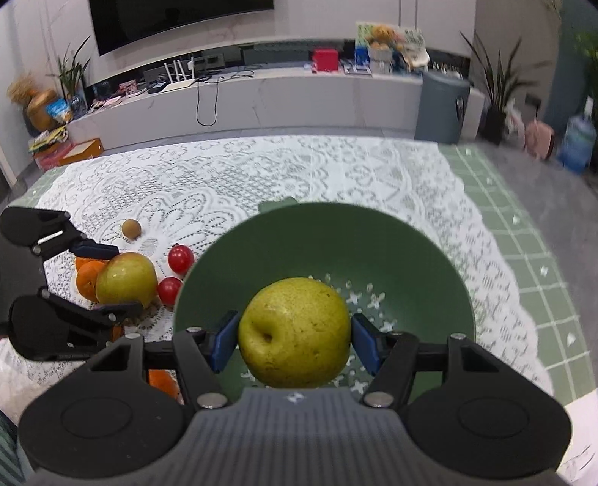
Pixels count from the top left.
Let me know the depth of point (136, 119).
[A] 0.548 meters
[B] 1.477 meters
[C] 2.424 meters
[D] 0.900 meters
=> B
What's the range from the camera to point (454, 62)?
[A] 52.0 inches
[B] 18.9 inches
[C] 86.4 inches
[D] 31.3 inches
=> A
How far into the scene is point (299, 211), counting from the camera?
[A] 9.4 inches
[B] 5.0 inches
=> A
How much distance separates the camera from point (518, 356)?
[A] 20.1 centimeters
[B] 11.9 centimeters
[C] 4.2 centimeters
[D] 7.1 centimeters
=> A
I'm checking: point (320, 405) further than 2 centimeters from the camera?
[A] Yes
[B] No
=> A
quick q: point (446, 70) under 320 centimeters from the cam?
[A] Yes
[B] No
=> A
